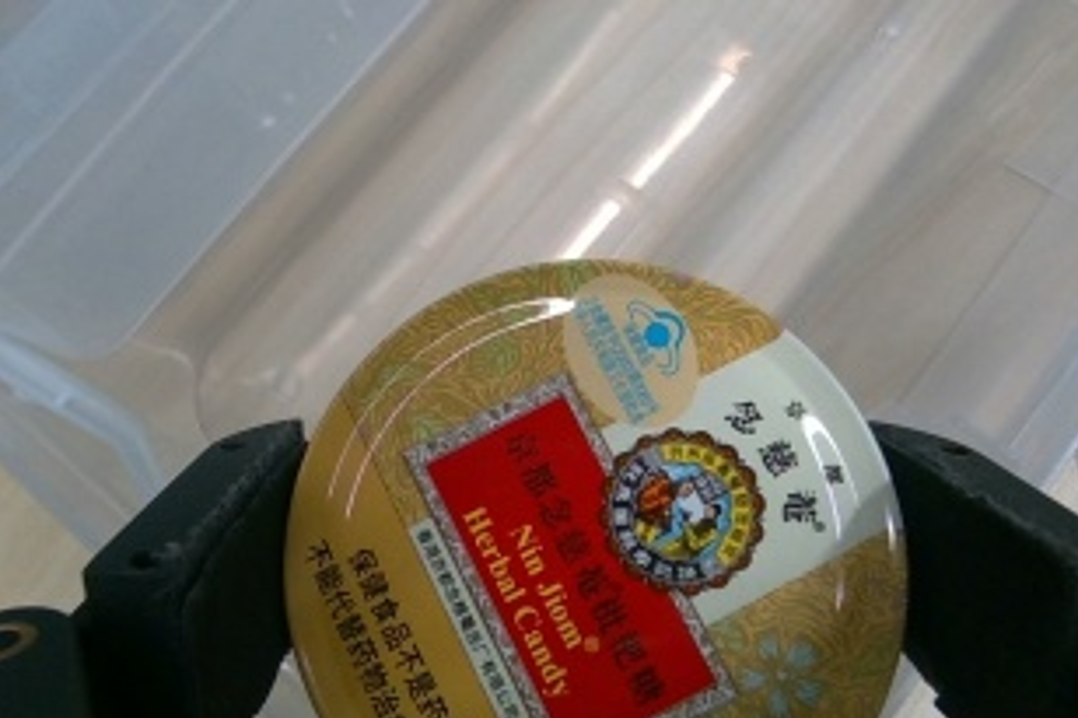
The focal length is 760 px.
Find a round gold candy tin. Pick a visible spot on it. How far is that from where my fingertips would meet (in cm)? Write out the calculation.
Where the fingertips would meet: at (579, 471), depth ≈ 11.4 cm
Round gold candy tin: at (600, 569), depth ≈ 7.7 cm
Ahead = object depth - fingertip depth = 7.7 - 11.4 = -3.7 cm
Right of the fingertips ≈ -0.1 cm
Down from the fingertips ≈ 0.8 cm
Total distance = √(ahead² + right² + down²) = √((-3.7)² + (-0.1)² + 0.8²) = 3.8 cm
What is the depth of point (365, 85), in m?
0.254
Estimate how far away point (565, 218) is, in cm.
23.6
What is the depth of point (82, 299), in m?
0.248
